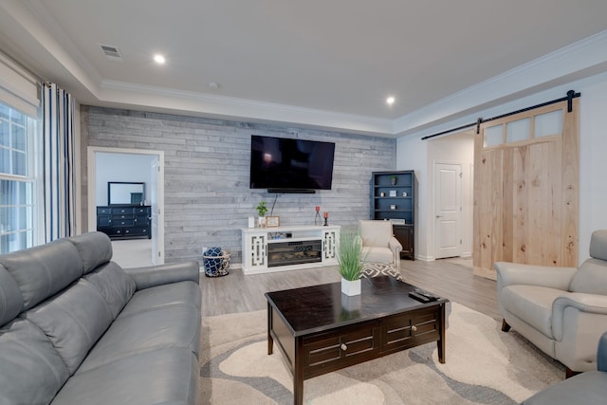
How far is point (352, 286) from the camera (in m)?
2.031
